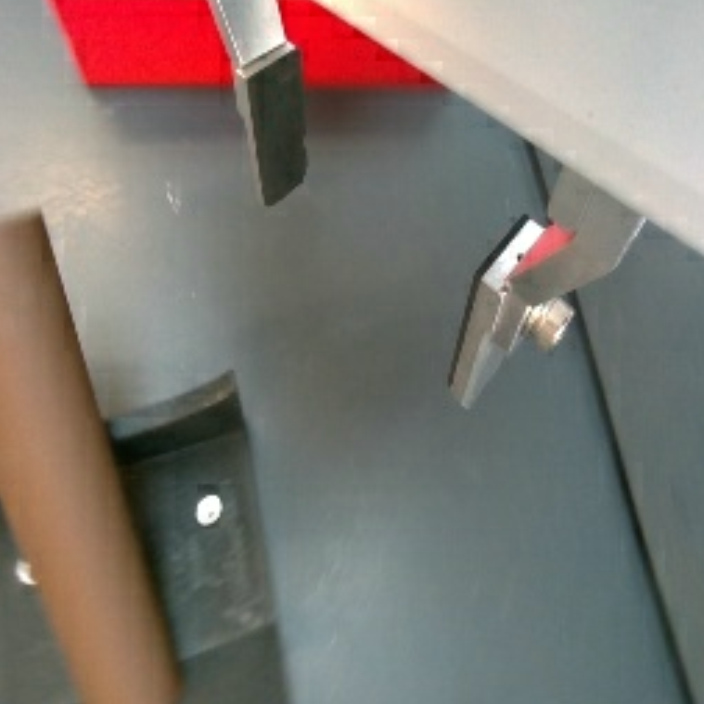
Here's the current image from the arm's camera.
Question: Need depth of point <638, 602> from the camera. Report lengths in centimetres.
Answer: 25

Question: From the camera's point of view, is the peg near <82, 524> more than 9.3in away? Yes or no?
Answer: no

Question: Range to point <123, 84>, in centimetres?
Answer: 25

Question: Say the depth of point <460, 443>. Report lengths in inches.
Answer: 10

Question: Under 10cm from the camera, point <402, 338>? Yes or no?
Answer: no

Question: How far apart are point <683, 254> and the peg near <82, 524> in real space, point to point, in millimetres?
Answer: 300

